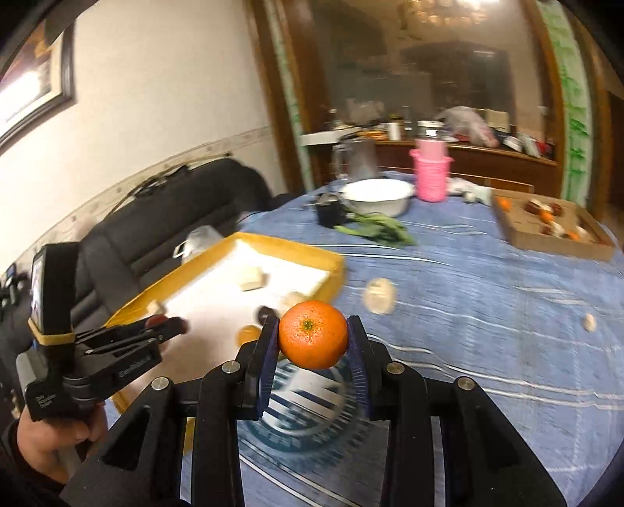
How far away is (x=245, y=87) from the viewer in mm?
1272

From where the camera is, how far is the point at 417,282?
0.941 ft

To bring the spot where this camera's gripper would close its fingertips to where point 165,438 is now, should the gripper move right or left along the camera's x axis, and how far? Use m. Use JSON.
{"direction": "left", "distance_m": 0.041}

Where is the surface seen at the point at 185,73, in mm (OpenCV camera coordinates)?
(-729, -1099, 943)

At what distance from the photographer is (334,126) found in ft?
3.769

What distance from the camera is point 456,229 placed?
374 mm

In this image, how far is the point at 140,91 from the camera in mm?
799

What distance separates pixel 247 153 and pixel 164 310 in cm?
137.8

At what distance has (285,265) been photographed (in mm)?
377

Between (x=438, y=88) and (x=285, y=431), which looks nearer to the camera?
(x=285, y=431)

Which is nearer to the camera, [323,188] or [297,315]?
[297,315]

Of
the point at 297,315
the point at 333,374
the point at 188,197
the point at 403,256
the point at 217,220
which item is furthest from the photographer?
the point at 217,220

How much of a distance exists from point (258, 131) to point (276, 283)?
147.4 centimetres

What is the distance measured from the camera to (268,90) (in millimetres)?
1148

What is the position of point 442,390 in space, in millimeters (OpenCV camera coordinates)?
(45, 44, 64)

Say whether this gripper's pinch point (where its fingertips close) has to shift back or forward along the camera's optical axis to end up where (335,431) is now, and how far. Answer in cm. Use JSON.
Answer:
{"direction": "forward", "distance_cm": 3.2}

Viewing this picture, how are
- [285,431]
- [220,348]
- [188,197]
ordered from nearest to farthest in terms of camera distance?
[285,431] < [220,348] < [188,197]

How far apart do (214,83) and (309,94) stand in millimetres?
630

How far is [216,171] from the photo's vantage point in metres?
1.118

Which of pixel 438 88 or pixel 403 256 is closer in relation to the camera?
pixel 403 256

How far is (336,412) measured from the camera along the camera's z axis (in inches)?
6.94

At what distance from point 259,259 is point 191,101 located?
4.194ft

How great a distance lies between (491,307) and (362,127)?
1143mm

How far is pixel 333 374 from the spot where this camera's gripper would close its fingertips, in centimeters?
11.2

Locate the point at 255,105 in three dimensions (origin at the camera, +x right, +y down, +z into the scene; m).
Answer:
(-0.374, -1.064, 1.379)

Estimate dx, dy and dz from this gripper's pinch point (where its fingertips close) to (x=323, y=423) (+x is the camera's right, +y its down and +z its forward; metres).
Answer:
(0.010, 0.102, 0.041)

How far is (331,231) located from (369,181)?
0.196m
